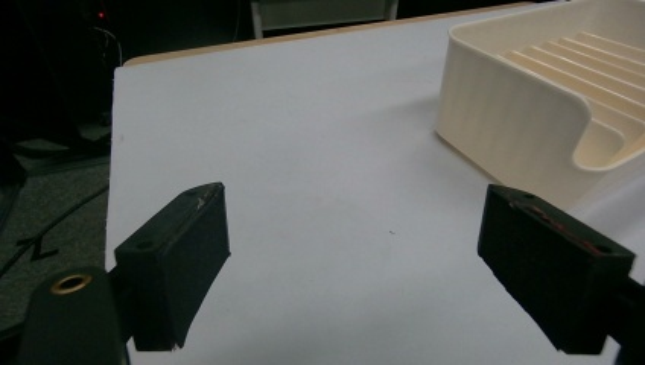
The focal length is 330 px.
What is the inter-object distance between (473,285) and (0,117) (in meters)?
1.410

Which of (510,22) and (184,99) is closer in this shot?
(510,22)

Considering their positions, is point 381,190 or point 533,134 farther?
point 381,190

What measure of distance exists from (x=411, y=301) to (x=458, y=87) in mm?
168

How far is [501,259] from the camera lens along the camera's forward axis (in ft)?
0.300

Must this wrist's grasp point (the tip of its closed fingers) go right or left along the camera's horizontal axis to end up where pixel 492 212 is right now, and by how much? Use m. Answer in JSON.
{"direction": "right", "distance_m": 0.039}

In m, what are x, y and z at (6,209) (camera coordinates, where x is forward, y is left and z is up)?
(1.076, 1.036, -0.086)

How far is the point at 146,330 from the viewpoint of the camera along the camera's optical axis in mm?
68

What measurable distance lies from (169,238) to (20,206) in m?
1.438

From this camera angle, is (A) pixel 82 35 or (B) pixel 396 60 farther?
(A) pixel 82 35

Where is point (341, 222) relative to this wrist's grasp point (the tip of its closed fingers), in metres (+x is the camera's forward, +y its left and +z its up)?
(0.121, -0.004, -0.021)

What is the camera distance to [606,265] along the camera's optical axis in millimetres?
63

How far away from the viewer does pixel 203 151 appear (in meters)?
0.289

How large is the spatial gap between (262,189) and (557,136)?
0.202m

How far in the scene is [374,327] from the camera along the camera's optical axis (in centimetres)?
18.1

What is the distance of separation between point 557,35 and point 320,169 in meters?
0.270

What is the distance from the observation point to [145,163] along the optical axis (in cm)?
27.6

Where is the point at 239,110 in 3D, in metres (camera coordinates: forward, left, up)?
(0.337, 0.085, 0.074)

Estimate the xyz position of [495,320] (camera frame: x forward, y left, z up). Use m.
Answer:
(0.185, -0.097, -0.077)

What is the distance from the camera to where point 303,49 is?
45.1cm

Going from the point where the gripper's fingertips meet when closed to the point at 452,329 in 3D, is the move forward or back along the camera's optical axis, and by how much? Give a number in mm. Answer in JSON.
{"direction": "forward", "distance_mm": 67}

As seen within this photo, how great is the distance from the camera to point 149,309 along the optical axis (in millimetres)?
66

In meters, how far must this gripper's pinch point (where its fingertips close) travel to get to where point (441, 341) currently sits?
0.114

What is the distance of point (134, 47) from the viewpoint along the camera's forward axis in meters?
1.572

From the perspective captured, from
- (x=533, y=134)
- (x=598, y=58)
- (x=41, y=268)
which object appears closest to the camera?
(x=533, y=134)

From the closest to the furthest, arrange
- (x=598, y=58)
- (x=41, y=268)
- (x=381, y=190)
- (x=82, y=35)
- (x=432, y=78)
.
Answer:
(x=381, y=190) → (x=598, y=58) → (x=432, y=78) → (x=41, y=268) → (x=82, y=35)

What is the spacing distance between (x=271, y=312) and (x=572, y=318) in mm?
150
